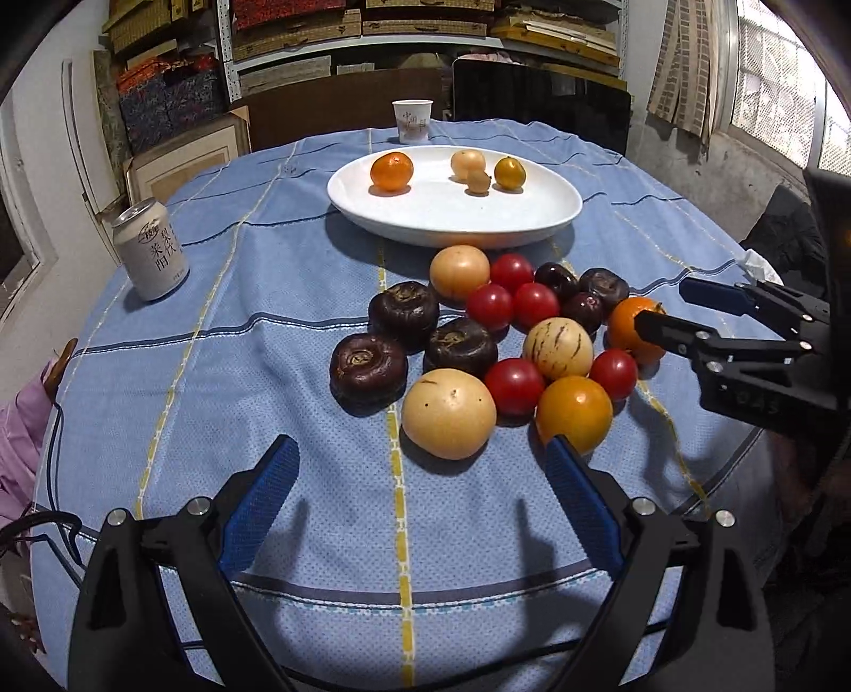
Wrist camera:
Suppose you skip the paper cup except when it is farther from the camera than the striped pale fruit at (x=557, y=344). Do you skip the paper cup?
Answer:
no
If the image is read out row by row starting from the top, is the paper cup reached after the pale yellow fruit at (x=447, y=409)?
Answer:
no
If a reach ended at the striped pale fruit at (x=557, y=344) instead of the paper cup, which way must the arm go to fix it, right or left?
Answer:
left
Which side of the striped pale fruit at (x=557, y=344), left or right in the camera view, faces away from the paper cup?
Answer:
right
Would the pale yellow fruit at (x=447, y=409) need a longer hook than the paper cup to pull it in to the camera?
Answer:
no
